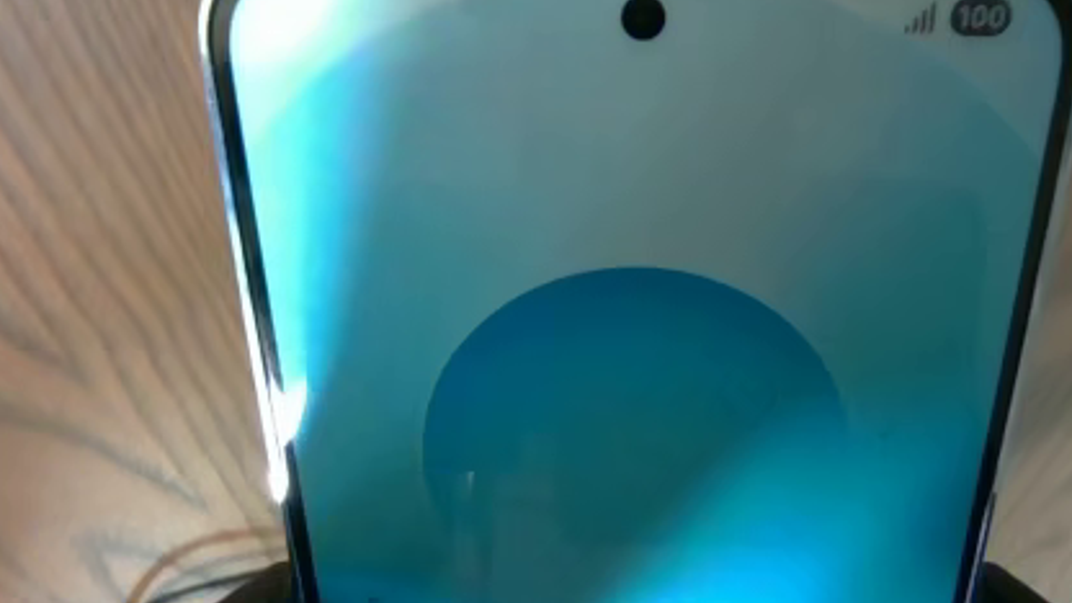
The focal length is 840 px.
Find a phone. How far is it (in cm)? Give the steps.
Pixel: (642, 179)
Endpoints: (255, 358), (1017, 367)
Apparent size = sqrt((1017 - 255)^2 + (367 - 358)^2) = 762 px
Actual size ≈ 7.0 cm
Distance from the camera = focal length * actual size / apparent size = 840 * 7.0 / 762 = 7.7 cm
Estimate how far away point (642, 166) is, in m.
0.070
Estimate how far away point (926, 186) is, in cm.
7.0
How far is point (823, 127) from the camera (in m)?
0.068
